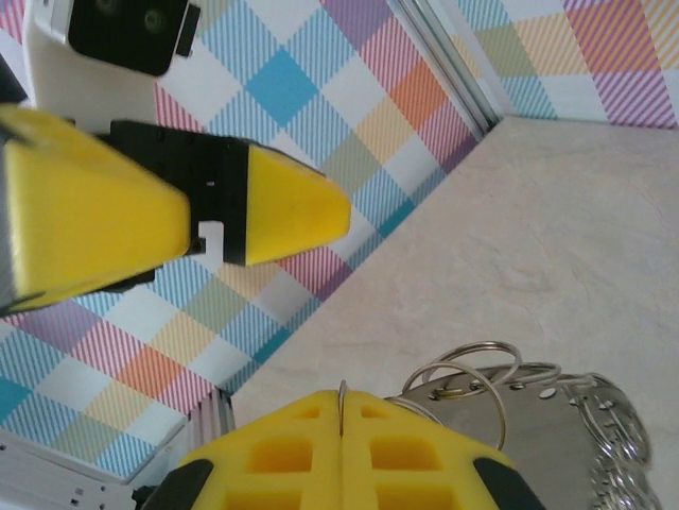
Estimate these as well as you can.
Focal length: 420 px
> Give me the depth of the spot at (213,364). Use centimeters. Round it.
79
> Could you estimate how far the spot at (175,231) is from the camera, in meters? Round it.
0.10
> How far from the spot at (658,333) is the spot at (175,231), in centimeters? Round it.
42
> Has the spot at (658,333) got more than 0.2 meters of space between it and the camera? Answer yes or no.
Yes.
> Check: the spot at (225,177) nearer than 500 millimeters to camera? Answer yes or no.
Yes.
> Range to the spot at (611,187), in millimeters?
486
